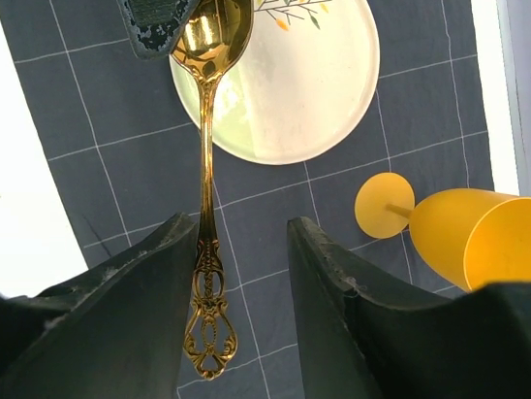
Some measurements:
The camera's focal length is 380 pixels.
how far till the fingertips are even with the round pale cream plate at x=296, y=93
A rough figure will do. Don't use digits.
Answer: twenty-two centimetres
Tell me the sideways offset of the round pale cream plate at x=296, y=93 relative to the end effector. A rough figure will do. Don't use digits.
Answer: right: five centimetres
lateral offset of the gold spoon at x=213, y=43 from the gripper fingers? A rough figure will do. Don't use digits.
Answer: left: one centimetre
